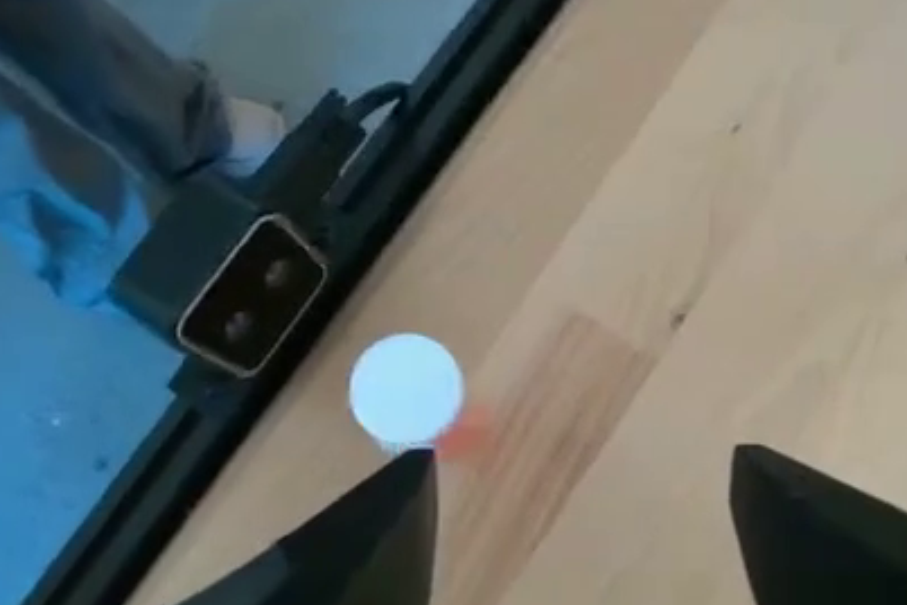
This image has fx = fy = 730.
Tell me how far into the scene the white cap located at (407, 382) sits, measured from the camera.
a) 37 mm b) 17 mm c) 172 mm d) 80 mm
c
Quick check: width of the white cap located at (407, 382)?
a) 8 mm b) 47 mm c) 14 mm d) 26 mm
d
